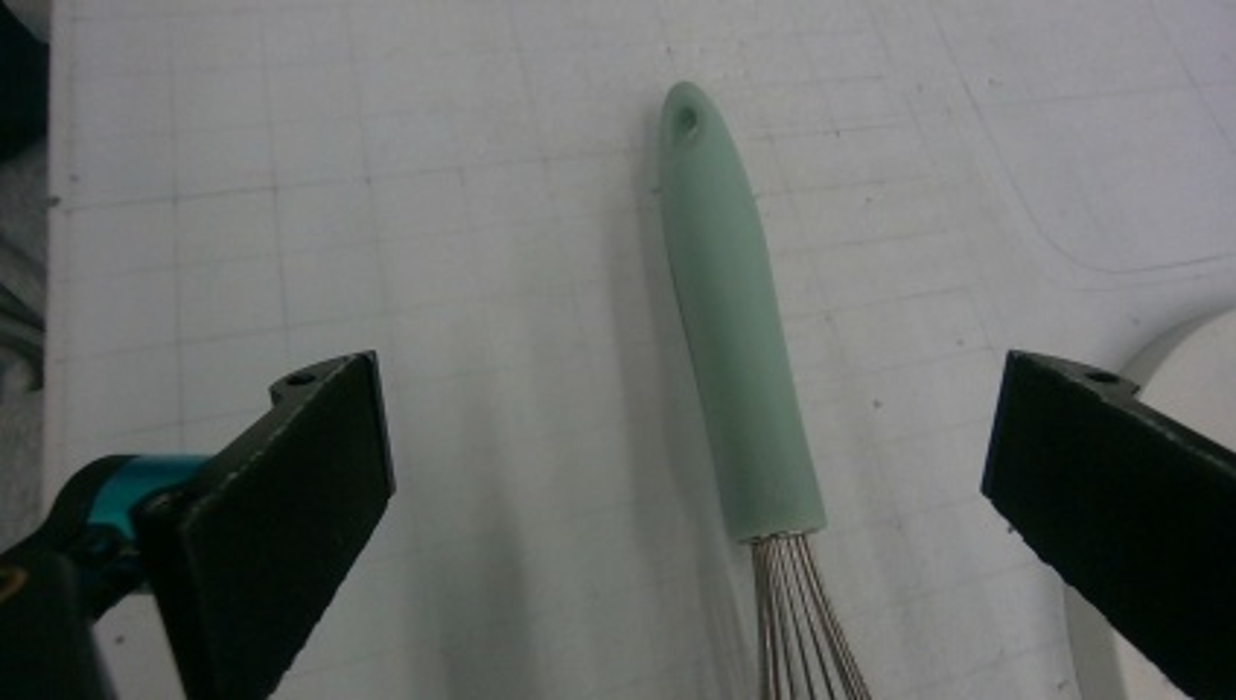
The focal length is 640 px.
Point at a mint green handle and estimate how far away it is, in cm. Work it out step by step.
Location: (709, 214)
Opposite edges: (684, 320), (773, 300)
Size in the image = √((773 - 684)² + (320 - 300)²) = 91 px
Physical size ≈ 2.2 cm
Distance = focal length · physical size / size in the image = 640 · 2.2 / 91 = 15.5 cm
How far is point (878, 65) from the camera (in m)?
0.214
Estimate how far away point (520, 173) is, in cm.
17.8
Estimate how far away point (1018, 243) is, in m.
0.200
